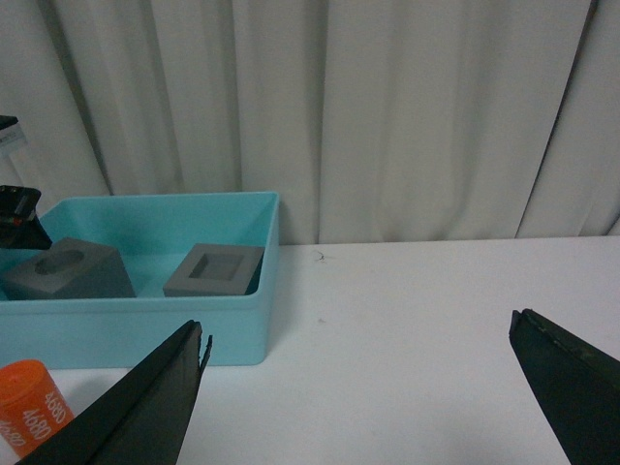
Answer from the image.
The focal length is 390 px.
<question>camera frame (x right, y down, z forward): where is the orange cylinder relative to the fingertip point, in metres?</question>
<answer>(-0.228, 0.117, 0.205)</answer>
